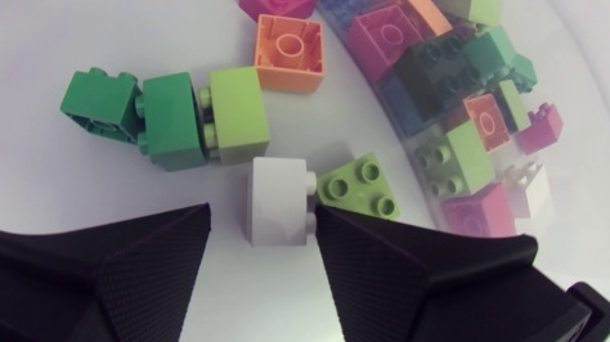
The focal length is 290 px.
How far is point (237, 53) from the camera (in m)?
0.151
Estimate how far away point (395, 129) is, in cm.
14.6
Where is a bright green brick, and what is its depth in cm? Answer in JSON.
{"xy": [99, 98], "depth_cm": 10.2}
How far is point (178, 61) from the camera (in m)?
0.146
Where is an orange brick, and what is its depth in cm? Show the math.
Pixel: (287, 44)
Opposite edges: (255, 50), (322, 57)
Size in the image = sqrt((322 - 255)^2 + (57 - 50)^2) = 67 px
Physical size: about 3.1 cm
Distance = focal length * physical size / size in the image = 290 * 3.1 / 67 = 13.4 cm
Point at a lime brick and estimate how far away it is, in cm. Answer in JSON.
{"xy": [451, 166], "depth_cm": 11.8}
